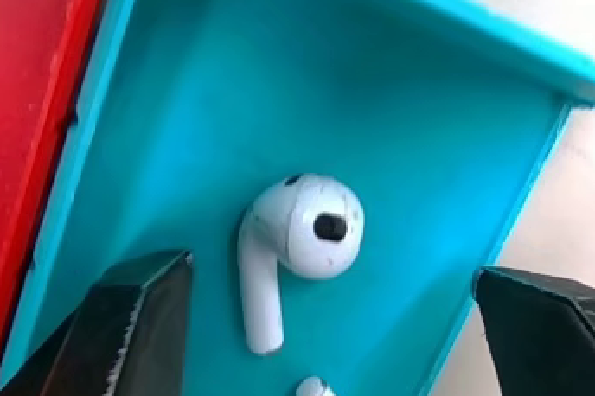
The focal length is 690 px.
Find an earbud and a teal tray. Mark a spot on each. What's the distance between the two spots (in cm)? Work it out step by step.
Earbud: at (305, 223), depth ≈ 9.3 cm
Teal tray: at (263, 52), depth ≈ 9.4 cm
Offset in the image plane ≈ 2.4 cm
Depth offset = 9.4 − 9.3 = 0.1 cm
Total distance = √(offset in the image plane² + depth offset²) = √(2.4² + 0.1²) = 2.4 cm
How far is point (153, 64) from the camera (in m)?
0.091
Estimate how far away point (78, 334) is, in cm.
7.5
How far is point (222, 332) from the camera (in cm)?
10.8
